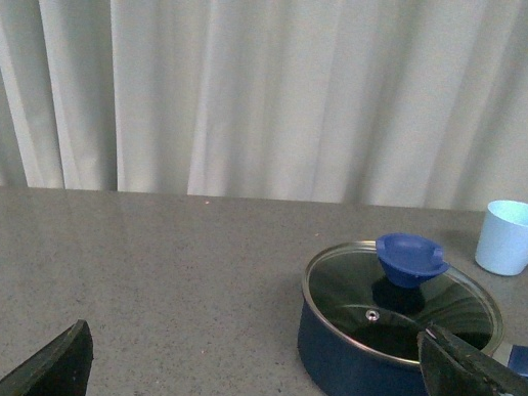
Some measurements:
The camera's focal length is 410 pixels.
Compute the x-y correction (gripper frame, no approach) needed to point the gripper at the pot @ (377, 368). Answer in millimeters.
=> Move the gripper 117mm right and 165mm down.
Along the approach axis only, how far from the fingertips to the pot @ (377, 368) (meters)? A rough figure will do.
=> I'd say 0.15m.
